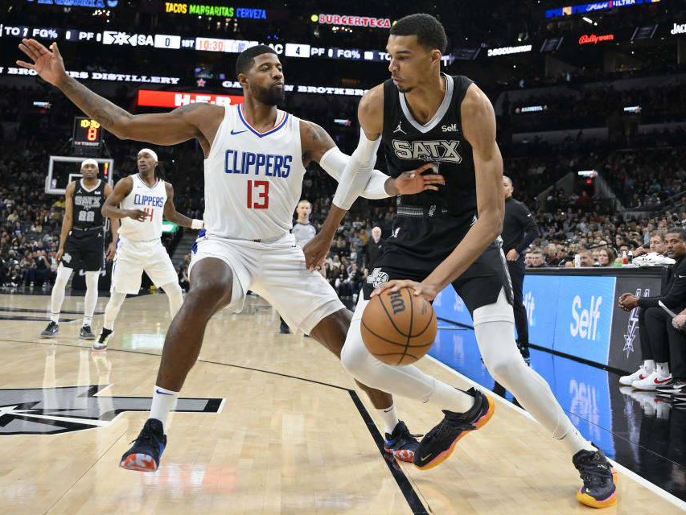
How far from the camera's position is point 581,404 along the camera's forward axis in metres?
4.93

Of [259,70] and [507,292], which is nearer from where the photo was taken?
[507,292]

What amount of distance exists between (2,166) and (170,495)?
31334 millimetres

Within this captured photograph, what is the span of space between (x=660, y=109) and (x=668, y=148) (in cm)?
214

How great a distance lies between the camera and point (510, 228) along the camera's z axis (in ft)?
23.9

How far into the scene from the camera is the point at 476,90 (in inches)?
111

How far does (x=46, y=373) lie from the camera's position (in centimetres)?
525

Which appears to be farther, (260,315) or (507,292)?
(260,315)

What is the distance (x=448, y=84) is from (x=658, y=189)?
24.9 m

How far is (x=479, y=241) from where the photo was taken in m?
2.59

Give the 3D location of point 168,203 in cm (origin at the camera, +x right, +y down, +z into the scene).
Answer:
(-185, -57, 685)

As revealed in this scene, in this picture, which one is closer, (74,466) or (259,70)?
(74,466)

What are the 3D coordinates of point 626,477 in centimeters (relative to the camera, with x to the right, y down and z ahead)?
(133, 103, 309)

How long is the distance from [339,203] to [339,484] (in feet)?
4.30

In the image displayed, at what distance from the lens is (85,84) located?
31843 millimetres

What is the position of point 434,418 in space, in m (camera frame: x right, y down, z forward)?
(0.59, 1.04, 4.23)

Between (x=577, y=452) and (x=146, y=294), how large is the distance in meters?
18.0

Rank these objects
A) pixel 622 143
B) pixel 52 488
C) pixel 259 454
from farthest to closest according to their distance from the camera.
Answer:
pixel 622 143 → pixel 259 454 → pixel 52 488

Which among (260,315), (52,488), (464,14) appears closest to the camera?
(52,488)

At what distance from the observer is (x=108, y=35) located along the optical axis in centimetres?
3167

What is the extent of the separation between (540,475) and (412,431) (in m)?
0.86

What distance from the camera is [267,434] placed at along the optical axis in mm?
3649

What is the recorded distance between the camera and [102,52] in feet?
112
